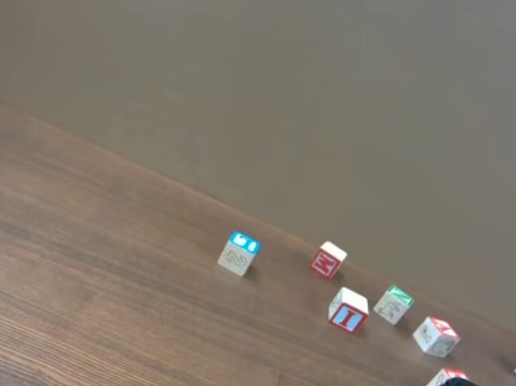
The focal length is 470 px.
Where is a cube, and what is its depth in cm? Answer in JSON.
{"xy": [242, 250], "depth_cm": 47.9}
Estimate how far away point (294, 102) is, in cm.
56.2
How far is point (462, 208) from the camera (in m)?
0.59
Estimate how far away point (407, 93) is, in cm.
54.2
